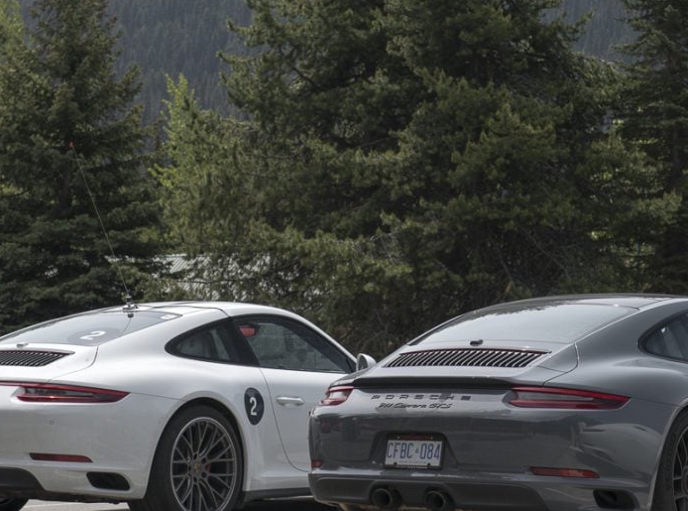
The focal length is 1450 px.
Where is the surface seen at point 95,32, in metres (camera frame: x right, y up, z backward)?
(-7.12, 6.39, -41.55)

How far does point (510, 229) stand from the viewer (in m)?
34.2

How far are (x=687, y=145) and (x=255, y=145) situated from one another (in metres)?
13.2

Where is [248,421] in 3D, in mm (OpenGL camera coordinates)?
(-610, -1056, -9273)

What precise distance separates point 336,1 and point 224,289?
27.9 feet

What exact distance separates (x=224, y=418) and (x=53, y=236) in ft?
101

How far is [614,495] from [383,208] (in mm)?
27932

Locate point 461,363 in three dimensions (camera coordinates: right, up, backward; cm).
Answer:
(62, -57, -763)

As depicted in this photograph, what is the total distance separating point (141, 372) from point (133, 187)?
31.8 metres

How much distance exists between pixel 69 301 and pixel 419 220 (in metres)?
10.2

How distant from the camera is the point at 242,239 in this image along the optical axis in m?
35.1

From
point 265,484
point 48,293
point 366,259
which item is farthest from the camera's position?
point 48,293

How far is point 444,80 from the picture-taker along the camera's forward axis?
3383 cm

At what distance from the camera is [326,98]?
37.1 metres

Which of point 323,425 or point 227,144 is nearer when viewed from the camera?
point 323,425

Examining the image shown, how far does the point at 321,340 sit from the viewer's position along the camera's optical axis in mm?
10325

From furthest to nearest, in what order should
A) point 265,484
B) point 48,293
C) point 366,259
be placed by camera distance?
1. point 48,293
2. point 366,259
3. point 265,484

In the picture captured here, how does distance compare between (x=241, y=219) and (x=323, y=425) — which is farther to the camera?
(x=241, y=219)

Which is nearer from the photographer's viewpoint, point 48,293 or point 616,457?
point 616,457

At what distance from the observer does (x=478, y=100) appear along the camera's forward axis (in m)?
33.6

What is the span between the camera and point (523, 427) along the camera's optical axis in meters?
7.11

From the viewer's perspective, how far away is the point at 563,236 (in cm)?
3597

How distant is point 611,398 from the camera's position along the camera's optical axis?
7.22 metres
